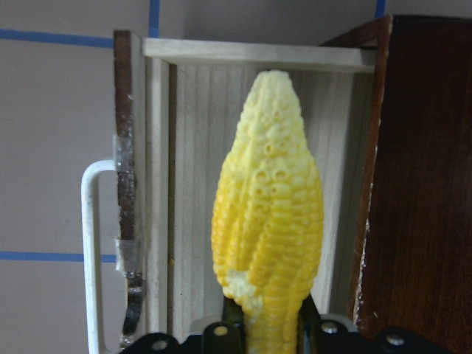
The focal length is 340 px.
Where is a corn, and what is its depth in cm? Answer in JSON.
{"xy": [268, 209], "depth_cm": 11.6}
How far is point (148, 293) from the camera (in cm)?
23.6
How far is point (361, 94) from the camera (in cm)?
24.4
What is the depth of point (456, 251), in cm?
19.9
